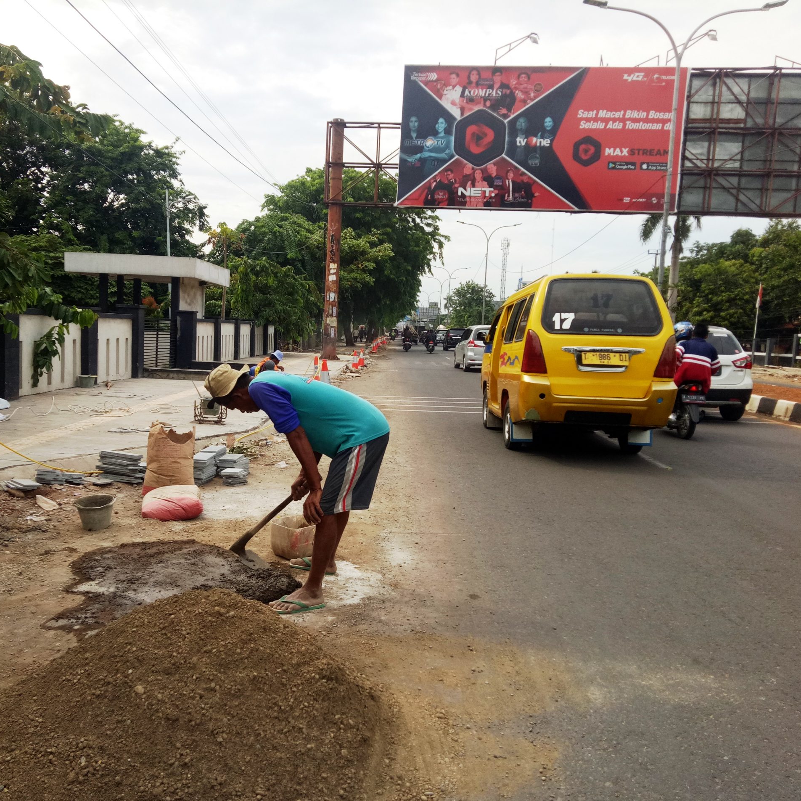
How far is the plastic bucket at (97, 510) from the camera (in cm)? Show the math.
Opposite edges: (74, 503), (113, 503)
Actual span: about 28.3 cm
Span in the image = 113 - 74 = 39 px
Focal length: about 770 px
Distance from the camera = focal length * actual span / span in the image = 770 * 28.3 / 39 = 558.7 cm
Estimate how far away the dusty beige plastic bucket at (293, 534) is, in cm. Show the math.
Opposite edges: (289, 515), (289, 560)
Actual span: about 28.9 cm
Span in the image = 560 - 515 = 45 px
Distance from the camera = focal length * actual span / span in the image = 770 * 28.9 / 45 = 494.5 cm
